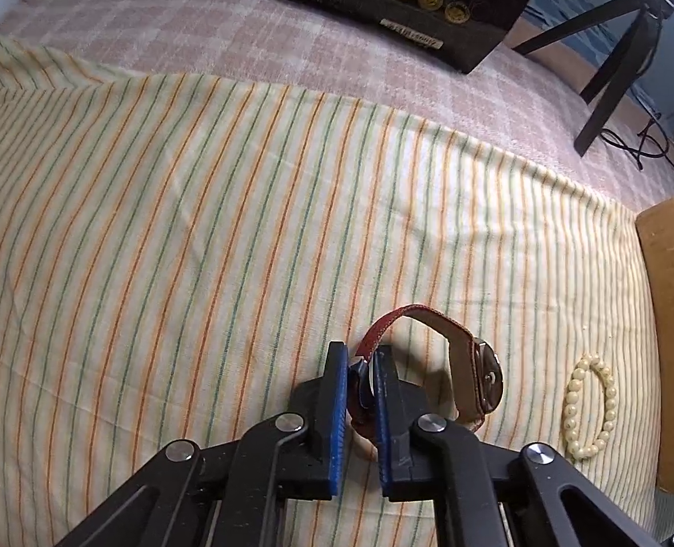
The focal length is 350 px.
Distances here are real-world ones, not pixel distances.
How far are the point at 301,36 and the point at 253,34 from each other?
31 mm

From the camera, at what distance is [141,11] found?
0.535ft

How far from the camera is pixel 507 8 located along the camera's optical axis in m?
0.16

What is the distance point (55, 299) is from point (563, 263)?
0.27m

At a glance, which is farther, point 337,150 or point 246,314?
point 337,150

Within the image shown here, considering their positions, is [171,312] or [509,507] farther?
[171,312]

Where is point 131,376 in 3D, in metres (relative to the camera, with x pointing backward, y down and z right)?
(-0.113, 0.039, -0.078)

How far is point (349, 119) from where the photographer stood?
0.17 metres

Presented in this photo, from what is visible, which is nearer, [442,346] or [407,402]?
[407,402]

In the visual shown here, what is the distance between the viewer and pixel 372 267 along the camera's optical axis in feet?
0.50

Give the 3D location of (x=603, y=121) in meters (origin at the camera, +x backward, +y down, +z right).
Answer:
(-0.224, -0.135, 0.234)

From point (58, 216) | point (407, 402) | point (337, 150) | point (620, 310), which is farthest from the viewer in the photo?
point (620, 310)

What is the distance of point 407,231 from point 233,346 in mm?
93

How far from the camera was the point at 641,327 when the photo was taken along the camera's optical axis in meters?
0.20

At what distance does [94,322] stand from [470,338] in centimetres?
14.8

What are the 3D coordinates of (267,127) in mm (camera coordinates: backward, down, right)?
(-159, -71, -34)

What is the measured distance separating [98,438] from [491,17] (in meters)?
0.31

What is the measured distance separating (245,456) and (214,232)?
0.10 m

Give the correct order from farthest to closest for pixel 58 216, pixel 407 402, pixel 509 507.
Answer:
pixel 58 216 → pixel 407 402 → pixel 509 507

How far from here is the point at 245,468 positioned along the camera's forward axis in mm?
64

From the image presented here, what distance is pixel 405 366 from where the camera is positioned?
0.475ft

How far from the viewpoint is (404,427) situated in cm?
8.0

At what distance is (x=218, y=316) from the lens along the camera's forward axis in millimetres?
130
